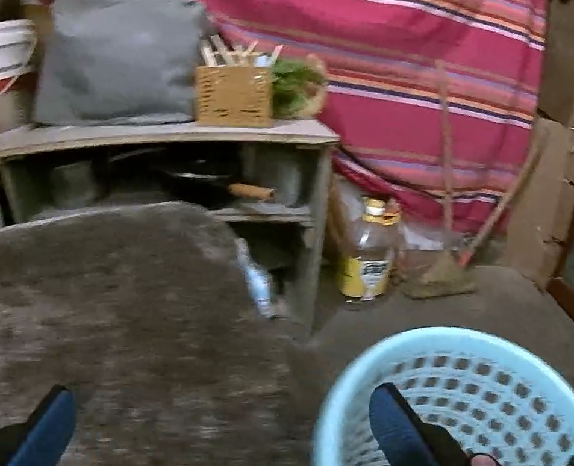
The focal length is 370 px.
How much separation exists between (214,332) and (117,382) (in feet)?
0.275

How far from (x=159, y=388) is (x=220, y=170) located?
2.172ft

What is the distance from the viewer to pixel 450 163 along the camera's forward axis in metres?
1.242

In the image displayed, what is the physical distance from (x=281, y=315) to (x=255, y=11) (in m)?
0.888

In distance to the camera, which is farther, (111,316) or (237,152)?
(237,152)

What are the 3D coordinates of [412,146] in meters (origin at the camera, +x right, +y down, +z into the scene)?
(0.443, -0.306, 1.227)

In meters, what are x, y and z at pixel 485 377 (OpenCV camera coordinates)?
(0.191, 0.124, 0.292)

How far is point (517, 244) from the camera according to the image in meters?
1.447

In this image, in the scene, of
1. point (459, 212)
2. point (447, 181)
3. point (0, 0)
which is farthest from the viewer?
point (459, 212)

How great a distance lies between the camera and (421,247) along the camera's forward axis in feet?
4.545

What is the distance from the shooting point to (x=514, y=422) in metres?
0.270

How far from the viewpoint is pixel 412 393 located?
305 millimetres

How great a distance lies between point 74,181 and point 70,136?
0.146m

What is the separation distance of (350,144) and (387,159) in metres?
0.144

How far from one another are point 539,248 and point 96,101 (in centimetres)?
172.2

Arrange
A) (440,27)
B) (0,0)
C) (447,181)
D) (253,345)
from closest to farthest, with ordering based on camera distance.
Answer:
(253,345) < (0,0) < (440,27) < (447,181)

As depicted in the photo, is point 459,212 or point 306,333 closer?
point 306,333

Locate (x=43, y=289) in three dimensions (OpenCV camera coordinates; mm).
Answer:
(-234, 50, 299)

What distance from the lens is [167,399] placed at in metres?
0.212

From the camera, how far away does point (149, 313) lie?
28.5 centimetres

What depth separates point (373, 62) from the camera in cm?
108.8

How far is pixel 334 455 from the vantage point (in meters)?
0.176

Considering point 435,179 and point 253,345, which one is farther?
point 435,179
